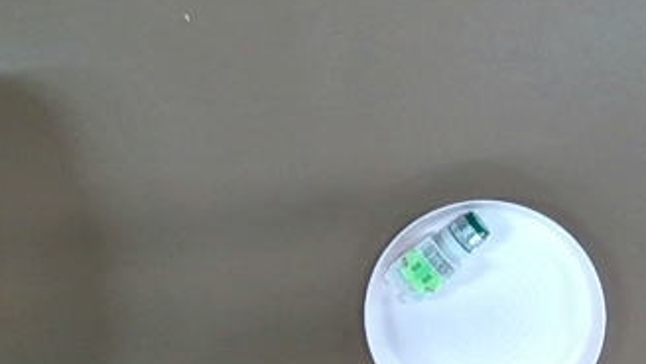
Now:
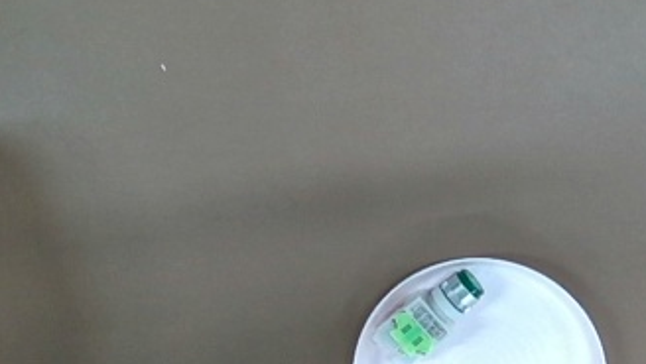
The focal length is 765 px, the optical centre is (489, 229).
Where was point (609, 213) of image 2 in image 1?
[609, 160]
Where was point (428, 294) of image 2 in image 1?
[437, 234]
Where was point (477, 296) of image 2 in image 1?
[484, 236]
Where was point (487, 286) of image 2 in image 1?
[493, 228]
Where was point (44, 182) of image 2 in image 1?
[72, 126]
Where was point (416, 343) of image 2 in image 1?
[425, 280]
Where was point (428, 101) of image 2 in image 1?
[439, 51]
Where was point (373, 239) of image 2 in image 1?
[385, 183]
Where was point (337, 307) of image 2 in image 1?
[351, 249]
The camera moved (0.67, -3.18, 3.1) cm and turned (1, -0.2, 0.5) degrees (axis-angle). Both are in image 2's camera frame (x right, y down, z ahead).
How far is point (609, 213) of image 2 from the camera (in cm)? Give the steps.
In image 1: (609, 160)
Lens distortion: small
Without the rotation = (609, 160) rotated by (-1, 0.2, -0.5) degrees = (611, 172)
Parallax in y = 172 - 213 = -41 px
Pixels from centre = 172 - 229 = -57 px
Depth = (focal length * move down - pixels from centre * move ahead) / parallax = (765 * (-3.18) - (-57) * 3.1) / (-41) = (-2432.7 - (-176.7)) / (-41) = -2256 / (-41) = 55.0 cm
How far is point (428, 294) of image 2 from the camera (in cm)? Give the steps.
In image 1: (437, 234)
Lens distortion: small
Without the rotation = (437, 234) rotated by (-1, 0.2, -0.5) degrees = (440, 248)
Parallax in y = 248 - 294 = -46 px
Pixels from centre = 248 - 229 = 19 px
Depth = (focal length * move down - pixels from centre * move ahead) / parallax = (765 * (-3.18) - 19 * 3.1) / (-46) = (-2432.7 - 58.9) / (-46) = -2491.6 / (-46) = 54.2 cm
